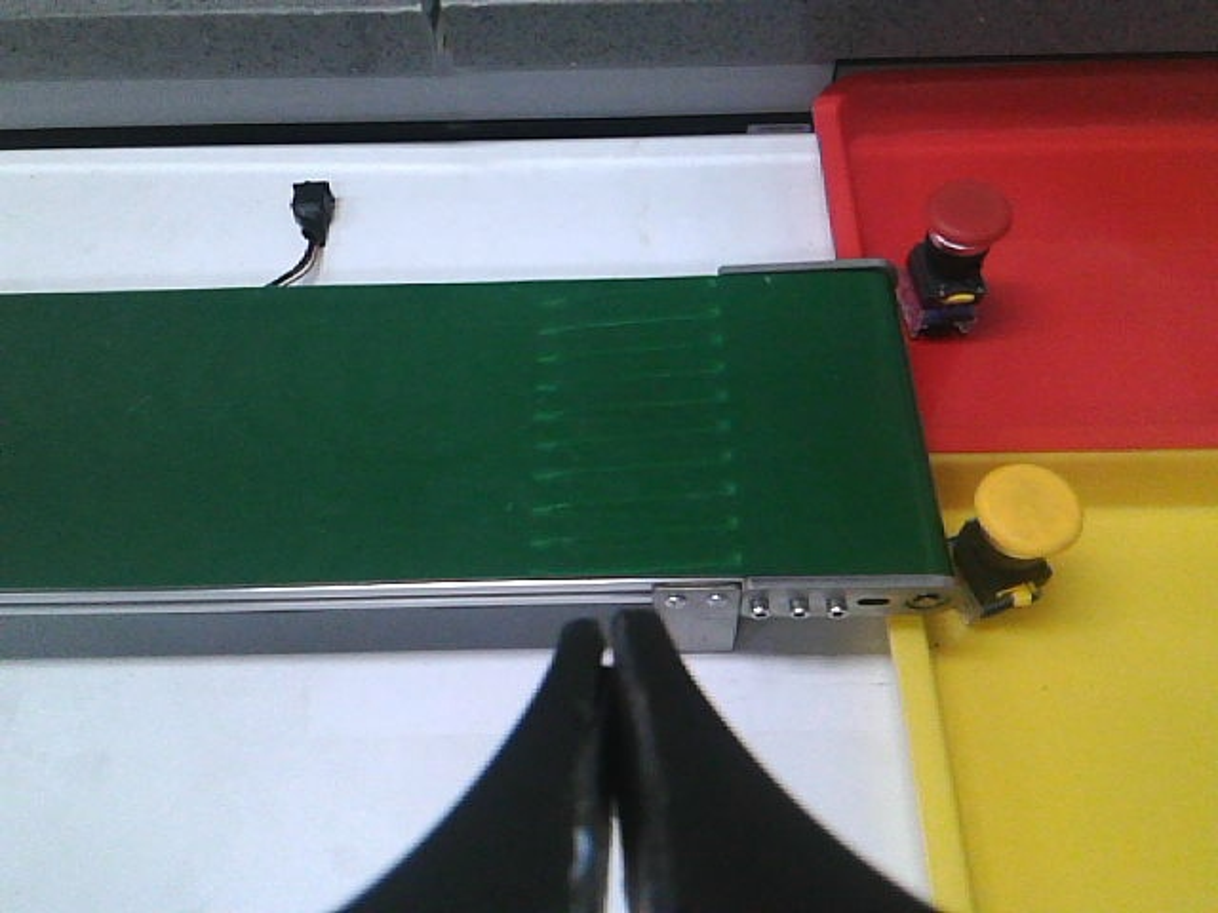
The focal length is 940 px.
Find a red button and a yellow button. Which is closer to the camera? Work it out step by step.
Red button: pixel (965, 210), depth ≈ 42.3 cm
Yellow button: pixel (1030, 512), depth ≈ 34.4 cm
Depths: 34.4 < 42.3
Closer: yellow button
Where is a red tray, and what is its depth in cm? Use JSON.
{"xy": [1089, 352], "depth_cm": 47.2}
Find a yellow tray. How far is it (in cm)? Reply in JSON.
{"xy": [1062, 714], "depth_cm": 37.6}
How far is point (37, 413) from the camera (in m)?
0.399
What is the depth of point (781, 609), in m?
0.349
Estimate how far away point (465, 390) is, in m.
0.395
